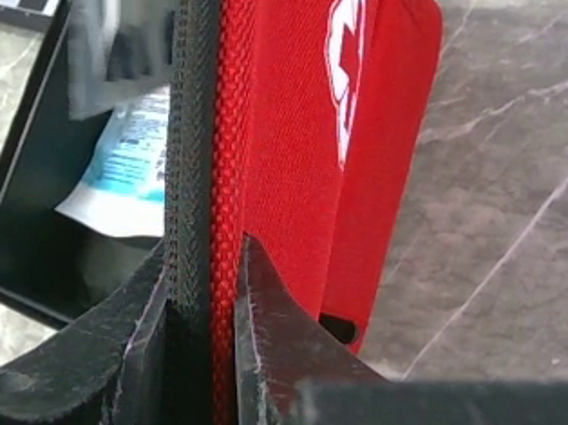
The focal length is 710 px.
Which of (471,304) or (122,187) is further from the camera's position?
(122,187)

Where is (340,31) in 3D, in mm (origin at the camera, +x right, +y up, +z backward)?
(14, 44, -170)

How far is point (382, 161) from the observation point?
0.37m

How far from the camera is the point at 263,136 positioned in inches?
5.17

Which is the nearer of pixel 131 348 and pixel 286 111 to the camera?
pixel 131 348

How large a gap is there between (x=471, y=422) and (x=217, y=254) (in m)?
0.08

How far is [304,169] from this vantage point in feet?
0.52

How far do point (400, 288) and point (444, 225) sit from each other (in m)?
0.04

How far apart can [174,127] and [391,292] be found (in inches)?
11.33

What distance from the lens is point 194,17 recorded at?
0.372 ft

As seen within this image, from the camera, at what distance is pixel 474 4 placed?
40.7cm

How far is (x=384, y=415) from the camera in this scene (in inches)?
1.32

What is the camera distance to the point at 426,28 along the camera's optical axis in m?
0.38

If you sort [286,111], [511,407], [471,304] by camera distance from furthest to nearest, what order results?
[471,304]
[286,111]
[511,407]

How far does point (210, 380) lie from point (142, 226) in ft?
1.09

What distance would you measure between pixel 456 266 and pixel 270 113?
26.2cm

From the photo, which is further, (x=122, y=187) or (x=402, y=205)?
(x=122, y=187)

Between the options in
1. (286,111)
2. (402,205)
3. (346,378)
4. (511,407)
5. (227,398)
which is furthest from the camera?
(402,205)

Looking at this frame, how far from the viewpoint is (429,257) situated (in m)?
0.38

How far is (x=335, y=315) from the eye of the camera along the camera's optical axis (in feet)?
1.18

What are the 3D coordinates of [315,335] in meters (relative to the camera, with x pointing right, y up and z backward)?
(0.004, -0.016, -0.093)

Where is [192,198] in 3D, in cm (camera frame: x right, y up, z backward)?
(-1.5, 0.2, -11.3)

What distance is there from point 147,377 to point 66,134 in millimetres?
397
